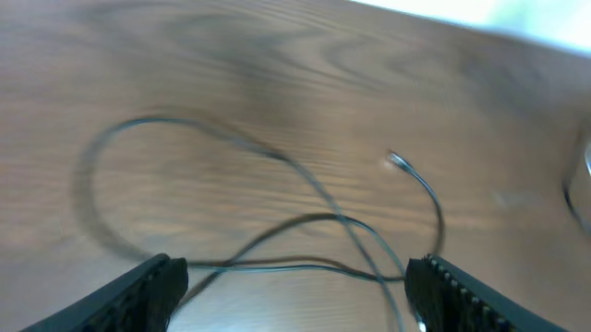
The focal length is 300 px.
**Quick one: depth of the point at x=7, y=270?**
0.264m from the camera.

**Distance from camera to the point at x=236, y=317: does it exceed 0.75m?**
no

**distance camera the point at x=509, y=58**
Close to 0.536m.

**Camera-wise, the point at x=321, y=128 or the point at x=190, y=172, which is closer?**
The point at x=190, y=172 is closer.

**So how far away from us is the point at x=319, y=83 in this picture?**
Close to 0.405m.

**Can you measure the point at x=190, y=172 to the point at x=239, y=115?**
It's about 0.089m.

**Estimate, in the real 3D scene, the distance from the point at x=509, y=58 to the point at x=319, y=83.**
Looks like 0.386m.

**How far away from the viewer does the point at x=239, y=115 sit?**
Estimated at 0.361m.

